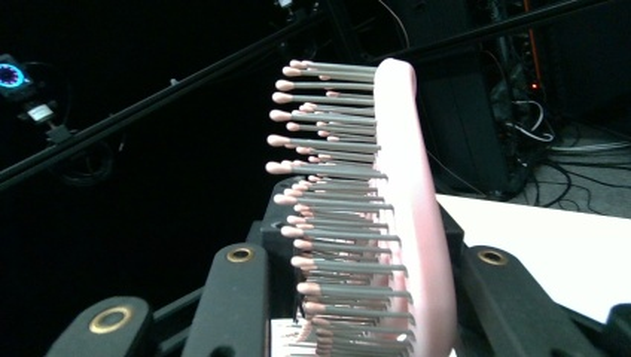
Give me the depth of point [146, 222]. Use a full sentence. The range from the camera to point [146, 222] is 0.97 m.
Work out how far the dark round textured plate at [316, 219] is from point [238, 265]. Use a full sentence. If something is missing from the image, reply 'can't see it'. can't see it
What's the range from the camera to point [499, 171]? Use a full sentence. Measured from the camera, point [499, 171] is 1.31 m away.
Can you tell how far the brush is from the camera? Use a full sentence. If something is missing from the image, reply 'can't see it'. The distance from the camera to the brush is 0.06 m.
